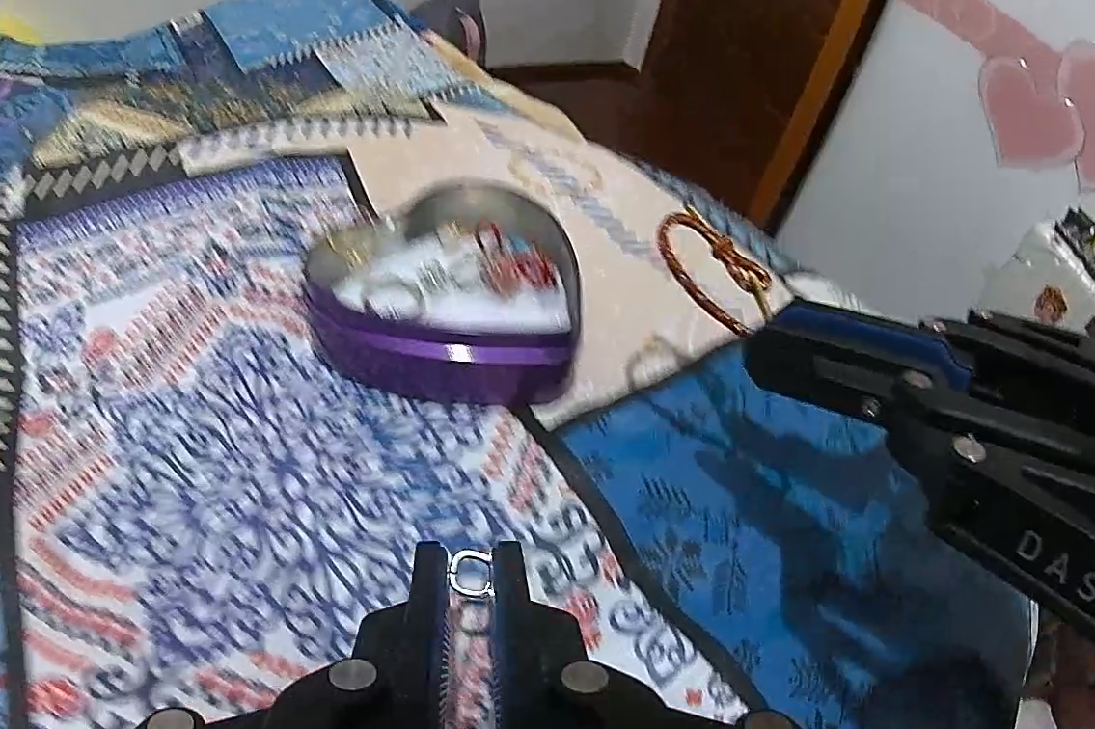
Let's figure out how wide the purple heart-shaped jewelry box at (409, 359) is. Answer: Around 0.091 m
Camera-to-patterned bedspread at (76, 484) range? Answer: Around 0.154 m
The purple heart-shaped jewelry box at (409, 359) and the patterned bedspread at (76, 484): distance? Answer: Around 0.115 m
